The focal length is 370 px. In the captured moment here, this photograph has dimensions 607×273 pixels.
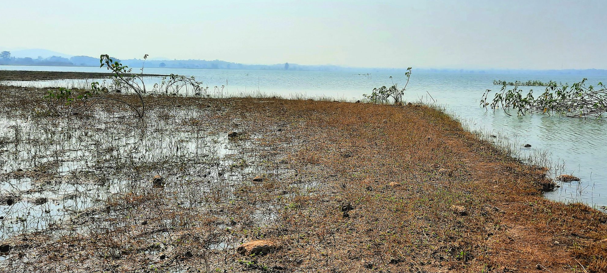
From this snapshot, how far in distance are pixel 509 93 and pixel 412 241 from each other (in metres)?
22.2

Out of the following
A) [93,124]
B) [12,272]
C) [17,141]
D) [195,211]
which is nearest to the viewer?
[12,272]

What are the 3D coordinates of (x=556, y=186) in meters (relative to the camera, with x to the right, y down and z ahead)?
(5.67, 1.12, 8.05)

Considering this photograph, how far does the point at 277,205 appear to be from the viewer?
20.7 feet

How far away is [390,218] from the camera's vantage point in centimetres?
571

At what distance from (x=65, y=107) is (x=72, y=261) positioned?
14992 mm

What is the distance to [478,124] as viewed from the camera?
711 inches

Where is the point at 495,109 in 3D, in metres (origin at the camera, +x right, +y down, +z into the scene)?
(13.51, -1.92, 25.21)

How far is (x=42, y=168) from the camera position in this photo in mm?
8219

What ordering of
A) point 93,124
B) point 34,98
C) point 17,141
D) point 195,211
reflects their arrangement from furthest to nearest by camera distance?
point 34,98, point 93,124, point 17,141, point 195,211

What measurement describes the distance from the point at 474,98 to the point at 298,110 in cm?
2374

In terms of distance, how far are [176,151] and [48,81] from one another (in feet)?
117

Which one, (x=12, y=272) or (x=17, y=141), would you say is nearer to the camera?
(x=12, y=272)

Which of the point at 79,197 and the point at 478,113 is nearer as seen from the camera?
the point at 79,197

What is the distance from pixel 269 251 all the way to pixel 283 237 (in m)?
0.43

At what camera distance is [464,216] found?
5.87m

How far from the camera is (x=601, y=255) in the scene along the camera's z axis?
454 centimetres

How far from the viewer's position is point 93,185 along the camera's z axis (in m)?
7.25

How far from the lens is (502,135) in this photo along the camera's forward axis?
48.0 feet

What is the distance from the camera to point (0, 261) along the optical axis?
14.6 feet

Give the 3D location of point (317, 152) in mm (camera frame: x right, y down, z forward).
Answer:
(398, 426, 10145)

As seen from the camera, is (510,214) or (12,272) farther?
(510,214)

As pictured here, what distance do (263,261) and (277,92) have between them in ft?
108
